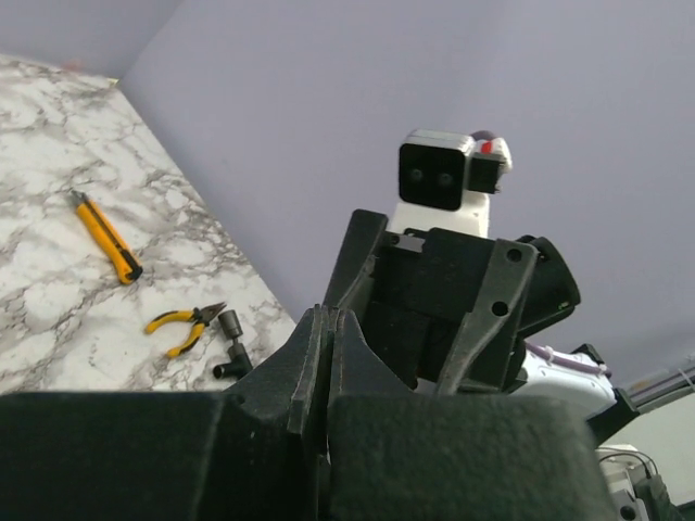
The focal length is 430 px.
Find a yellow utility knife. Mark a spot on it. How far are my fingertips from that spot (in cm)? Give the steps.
Where the fingertips would meet: pixel (331, 319), depth ~ 14.9 cm
Yellow utility knife: pixel (128, 268), depth ~ 55.7 cm
Ahead = object depth - fingertip depth = 55.7 - 14.9 = 40.8 cm
Right of the fingertips ~ -28.6 cm
Down from the fingertips ~ -1.5 cm
Straight-line distance = sqrt(ahead**2 + right**2 + down**2) = sqrt(40.8**2 + (-28.6)**2 + (-1.5)**2) = 49.8 cm
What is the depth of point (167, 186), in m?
0.761
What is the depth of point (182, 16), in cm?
77.8
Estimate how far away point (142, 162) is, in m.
0.742
